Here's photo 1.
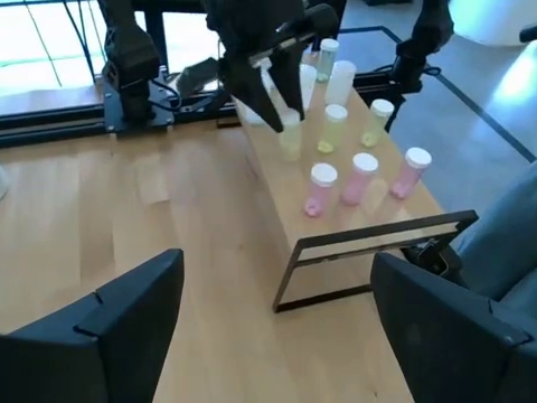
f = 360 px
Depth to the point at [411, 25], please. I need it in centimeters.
319.5 cm
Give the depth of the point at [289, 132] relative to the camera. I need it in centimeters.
42.9 cm
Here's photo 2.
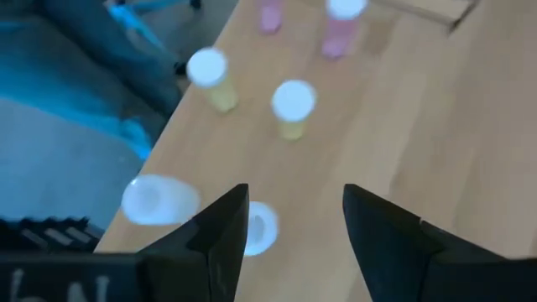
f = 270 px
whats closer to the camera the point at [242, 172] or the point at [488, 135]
the point at [242, 172]
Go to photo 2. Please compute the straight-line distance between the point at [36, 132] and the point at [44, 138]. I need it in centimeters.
6.0 cm
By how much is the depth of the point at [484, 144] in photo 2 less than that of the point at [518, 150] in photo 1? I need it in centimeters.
177.2 cm
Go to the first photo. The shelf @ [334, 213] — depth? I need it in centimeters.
42.3 cm
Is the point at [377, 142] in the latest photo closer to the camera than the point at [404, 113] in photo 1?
yes
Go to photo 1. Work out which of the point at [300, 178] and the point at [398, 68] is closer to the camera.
the point at [300, 178]
